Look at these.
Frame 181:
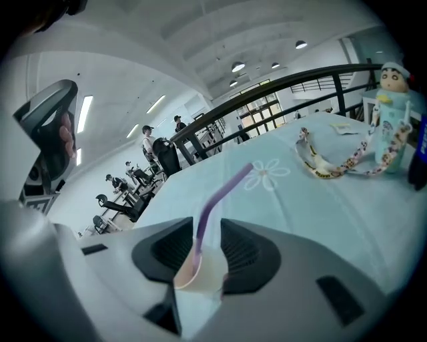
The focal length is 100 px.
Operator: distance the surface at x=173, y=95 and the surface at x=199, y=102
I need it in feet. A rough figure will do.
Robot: Approx. 5 ft
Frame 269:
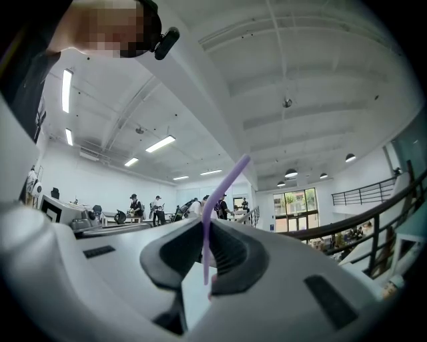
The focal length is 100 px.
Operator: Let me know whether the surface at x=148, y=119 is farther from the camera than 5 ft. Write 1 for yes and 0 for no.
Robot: 1
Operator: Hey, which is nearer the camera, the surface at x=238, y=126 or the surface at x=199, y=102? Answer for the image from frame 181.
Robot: The surface at x=199, y=102
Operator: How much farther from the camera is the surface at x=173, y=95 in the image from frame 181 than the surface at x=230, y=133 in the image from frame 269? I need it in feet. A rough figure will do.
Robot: 10 ft
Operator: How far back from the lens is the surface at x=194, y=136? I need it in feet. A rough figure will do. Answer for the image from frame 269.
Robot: Approx. 12 ft
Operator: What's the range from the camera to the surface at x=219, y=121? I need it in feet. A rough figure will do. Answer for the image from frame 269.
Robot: Approx. 4 ft
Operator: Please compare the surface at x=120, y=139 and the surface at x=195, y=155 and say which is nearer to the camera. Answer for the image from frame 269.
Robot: The surface at x=120, y=139
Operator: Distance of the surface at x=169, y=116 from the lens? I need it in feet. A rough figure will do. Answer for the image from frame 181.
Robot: Approx. 16 ft
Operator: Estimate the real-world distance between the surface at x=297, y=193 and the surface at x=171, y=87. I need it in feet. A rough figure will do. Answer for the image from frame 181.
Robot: Approx. 19 ft
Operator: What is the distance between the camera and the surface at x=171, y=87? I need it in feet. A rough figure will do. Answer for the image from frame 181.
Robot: Approx. 13 ft
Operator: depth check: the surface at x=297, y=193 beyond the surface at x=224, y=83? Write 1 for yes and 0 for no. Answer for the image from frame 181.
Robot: 0
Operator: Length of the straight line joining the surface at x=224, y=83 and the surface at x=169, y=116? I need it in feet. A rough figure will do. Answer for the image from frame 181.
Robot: Approx. 14 ft
